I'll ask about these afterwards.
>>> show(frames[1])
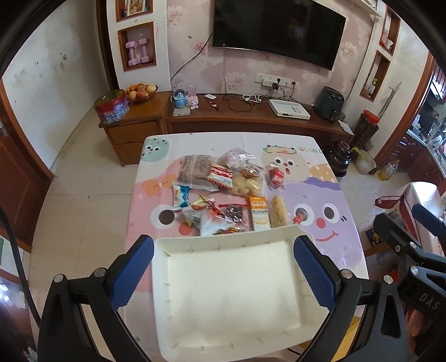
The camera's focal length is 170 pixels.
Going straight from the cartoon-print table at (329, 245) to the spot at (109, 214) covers 1317 millimetres.
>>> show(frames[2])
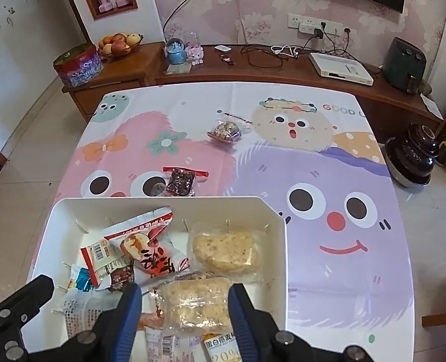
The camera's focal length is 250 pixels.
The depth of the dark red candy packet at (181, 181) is 390 millimetres.
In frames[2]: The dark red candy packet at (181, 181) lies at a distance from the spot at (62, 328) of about 299 millimetres.
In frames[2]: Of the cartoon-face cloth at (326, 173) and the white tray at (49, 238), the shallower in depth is the white tray.
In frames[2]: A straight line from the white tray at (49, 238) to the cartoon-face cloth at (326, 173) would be 452 millimetres long.
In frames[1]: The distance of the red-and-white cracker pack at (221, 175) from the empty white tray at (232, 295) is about 287 millimetres.
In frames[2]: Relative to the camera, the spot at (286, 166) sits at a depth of 424 millimetres.
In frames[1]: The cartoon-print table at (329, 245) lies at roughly 379 millimetres from the camera.
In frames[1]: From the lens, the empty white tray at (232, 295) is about 311 millimetres away.
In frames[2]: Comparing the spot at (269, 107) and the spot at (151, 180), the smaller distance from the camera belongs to the spot at (151, 180).
